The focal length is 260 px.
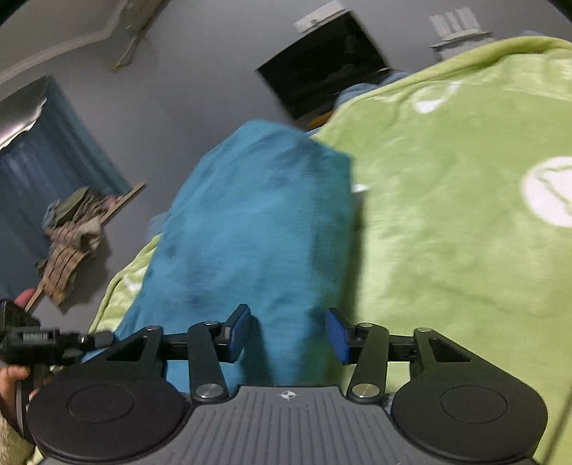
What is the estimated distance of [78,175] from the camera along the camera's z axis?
5.784ft

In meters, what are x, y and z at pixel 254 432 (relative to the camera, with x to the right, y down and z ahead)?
(-0.007, 0.037, 0.043)

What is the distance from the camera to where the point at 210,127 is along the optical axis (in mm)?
2255

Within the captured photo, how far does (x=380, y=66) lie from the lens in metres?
1.288

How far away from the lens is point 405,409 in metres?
0.047

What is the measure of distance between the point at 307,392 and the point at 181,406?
0.030 metres

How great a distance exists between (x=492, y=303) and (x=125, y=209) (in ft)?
7.542

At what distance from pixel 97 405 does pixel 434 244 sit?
0.751 feet

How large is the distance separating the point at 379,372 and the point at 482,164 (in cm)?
26.3

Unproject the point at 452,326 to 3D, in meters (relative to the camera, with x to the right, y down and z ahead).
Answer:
(0.108, 0.051, 0.144)

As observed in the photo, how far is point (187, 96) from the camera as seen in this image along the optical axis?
6.822 ft

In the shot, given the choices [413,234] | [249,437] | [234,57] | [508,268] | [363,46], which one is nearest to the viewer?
[249,437]

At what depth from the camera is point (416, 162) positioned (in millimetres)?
292

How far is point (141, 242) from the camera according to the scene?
75.76 inches

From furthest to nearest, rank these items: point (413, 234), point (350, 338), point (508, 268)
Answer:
point (413, 234), point (508, 268), point (350, 338)

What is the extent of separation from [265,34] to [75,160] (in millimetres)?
1928

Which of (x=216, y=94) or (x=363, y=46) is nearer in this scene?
(x=363, y=46)

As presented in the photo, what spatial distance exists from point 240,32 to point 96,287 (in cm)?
222.9

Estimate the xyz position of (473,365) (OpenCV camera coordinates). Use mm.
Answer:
(55, 34, 58)

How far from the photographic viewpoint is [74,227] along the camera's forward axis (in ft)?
4.903

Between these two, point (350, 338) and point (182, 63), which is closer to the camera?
point (350, 338)

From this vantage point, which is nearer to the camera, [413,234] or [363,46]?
[413,234]

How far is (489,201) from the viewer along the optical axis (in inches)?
6.87
